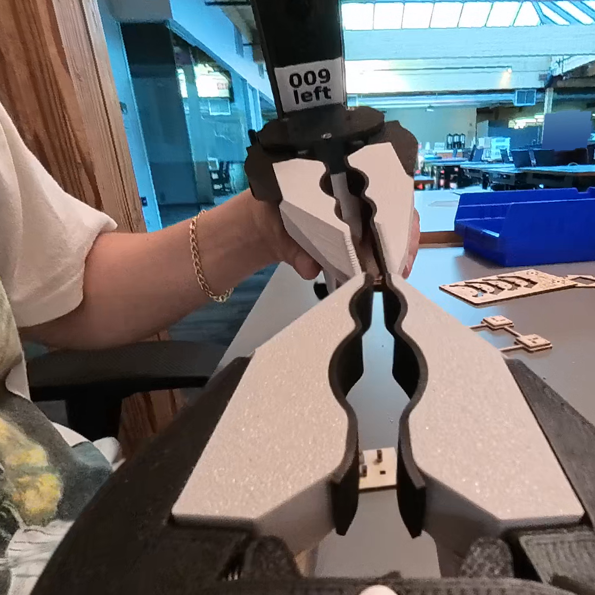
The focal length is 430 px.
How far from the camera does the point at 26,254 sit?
360 millimetres

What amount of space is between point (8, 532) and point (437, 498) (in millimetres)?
249

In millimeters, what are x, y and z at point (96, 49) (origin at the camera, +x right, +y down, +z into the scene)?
(-353, -456, 914)

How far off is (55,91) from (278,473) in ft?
3.04

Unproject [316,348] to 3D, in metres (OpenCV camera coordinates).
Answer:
(0.006, 0.012, 0.097)

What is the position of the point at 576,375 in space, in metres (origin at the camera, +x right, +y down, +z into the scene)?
(0.230, 0.065, 0.310)

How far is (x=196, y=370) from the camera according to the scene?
479 mm

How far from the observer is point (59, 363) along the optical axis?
508 mm

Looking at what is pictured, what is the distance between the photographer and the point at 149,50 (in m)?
5.43

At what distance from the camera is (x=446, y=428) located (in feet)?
0.24

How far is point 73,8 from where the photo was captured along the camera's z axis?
0.85 metres

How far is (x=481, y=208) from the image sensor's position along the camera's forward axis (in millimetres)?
801

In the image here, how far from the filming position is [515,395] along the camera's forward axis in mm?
77

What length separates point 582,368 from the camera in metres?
0.32
